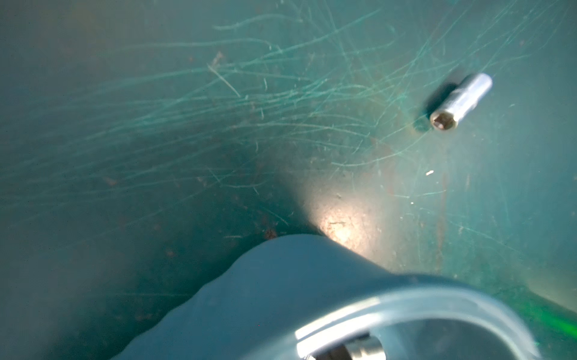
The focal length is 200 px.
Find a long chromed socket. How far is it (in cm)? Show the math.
Pixel: (463, 98)
Endpoints: (451, 91), (470, 110)
Span in the image = sqrt((470 - 451)^2 + (110 - 91)^2) = 27 px
Actual span: about 1.2 cm
Distance = focal length * actual span / span in the image = 200 * 1.2 / 27 = 8.9 cm
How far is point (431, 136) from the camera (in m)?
0.104
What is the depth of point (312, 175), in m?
0.092
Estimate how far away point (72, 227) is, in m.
0.073
